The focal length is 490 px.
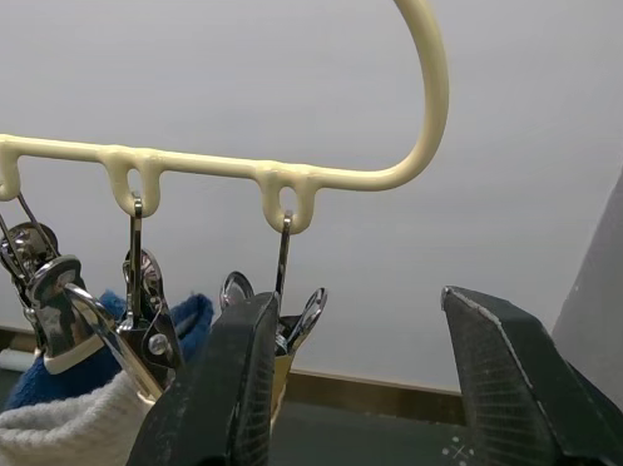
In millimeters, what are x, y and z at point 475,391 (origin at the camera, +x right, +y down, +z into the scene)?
(30, 29, 88)

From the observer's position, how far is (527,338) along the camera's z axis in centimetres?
7.5

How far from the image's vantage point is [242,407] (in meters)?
0.066

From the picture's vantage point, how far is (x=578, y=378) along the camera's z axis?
68mm

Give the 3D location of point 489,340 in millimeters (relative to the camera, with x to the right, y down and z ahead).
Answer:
(30, 18, 81)

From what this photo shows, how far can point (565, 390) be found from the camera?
0.066 m

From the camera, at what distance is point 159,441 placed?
0.063 m

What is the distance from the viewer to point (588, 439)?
6.0 centimetres

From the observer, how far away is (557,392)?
65mm

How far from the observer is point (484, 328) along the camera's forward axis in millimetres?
84

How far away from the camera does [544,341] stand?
0.074 meters
